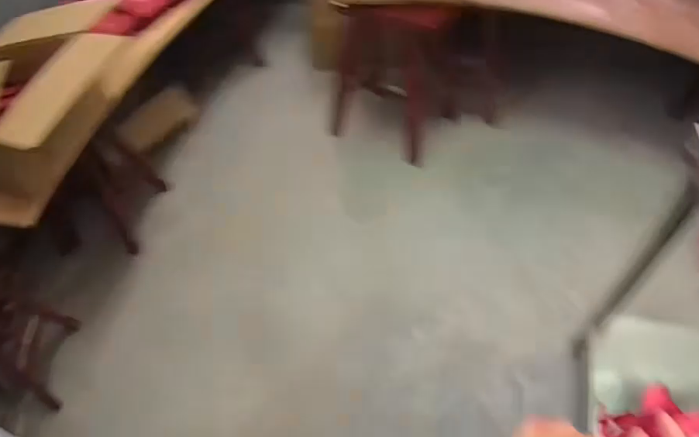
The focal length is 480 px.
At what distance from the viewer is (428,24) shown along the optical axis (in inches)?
63.79

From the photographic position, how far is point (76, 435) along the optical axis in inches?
47.74

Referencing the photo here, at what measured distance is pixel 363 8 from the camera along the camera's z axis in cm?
166.4

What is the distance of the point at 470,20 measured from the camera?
1.616 metres
